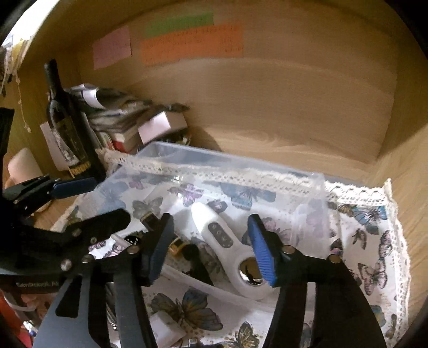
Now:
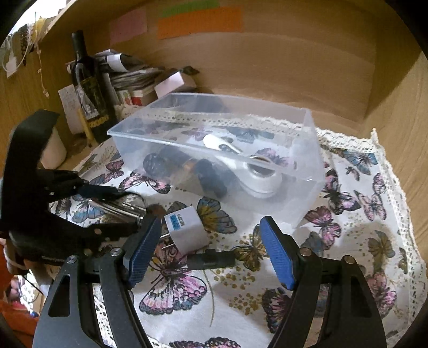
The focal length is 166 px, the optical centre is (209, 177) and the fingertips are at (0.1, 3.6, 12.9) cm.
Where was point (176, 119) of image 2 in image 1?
[163, 170]
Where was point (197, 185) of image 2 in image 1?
[183, 272]
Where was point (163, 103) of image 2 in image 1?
[147, 153]
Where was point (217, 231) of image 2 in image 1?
[203, 328]
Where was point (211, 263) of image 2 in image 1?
out of view
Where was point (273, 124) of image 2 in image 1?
[275, 179]
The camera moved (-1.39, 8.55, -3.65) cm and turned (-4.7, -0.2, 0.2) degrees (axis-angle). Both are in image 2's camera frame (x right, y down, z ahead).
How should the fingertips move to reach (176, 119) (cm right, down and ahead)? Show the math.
Match in image 1: (163, 170)
Lens distortion: too large to triangulate
Depth ≈ 32.4 cm
Right of the camera ≈ -6.8 cm
Down from the camera ≈ -12.1 cm
From the fingertips = (right, down, depth) - fingertips = (-6.8, -12.1, 32.4) - (0.1, 3.6, 12.9) = (-6.9, -15.7, 19.5) cm
Between the fingers? no
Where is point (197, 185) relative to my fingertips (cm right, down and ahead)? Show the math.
Match in image 1: (183, 272)
Lens distortion: too large to triangulate
Depth ≈ 18.4 cm
Right of the camera = (x - centre x) · depth / focal length = (197 - 209) · 18.4 / 166 = -1.3 cm
Down from the camera = (y - centre y) · depth / focal length = (185 - 177) · 18.4 / 166 = 0.9 cm
From the fingertips = (right, down, depth) - fingertips = (-1.3, 0.9, 18.4) - (0.1, 3.6, 12.9) = (-1.4, -2.7, 5.5) cm
Between the fingers? no
